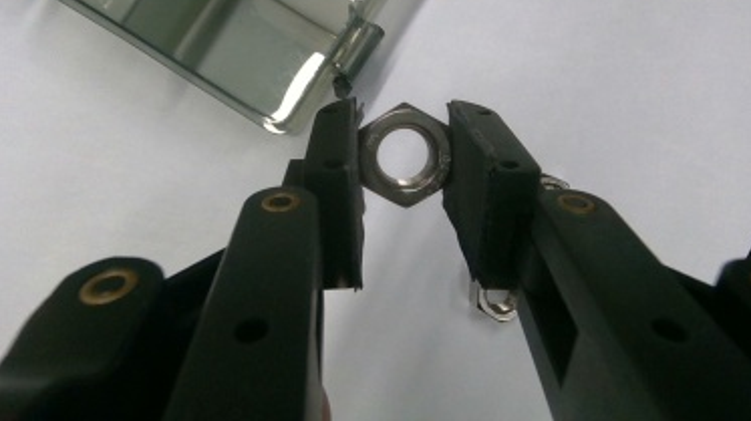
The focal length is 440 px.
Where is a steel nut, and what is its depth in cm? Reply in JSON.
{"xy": [405, 192], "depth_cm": 9.9}
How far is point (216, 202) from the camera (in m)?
0.183
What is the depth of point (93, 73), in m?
0.184
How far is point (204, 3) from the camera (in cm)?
18.3
